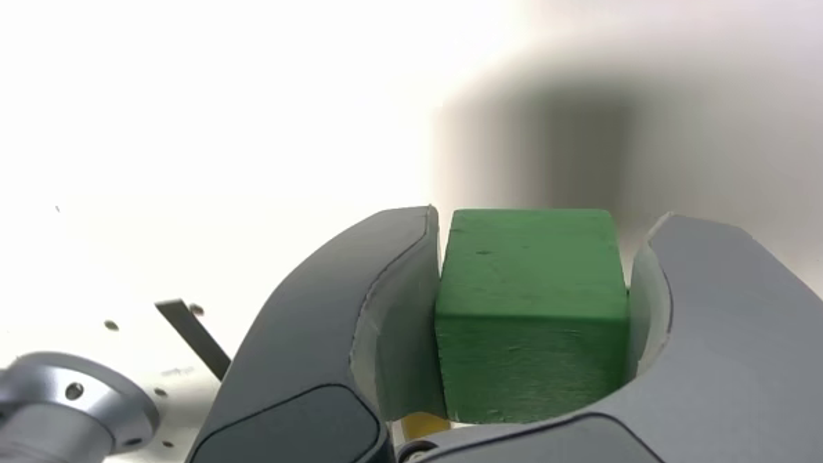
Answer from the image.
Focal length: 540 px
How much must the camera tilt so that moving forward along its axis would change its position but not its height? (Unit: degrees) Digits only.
52
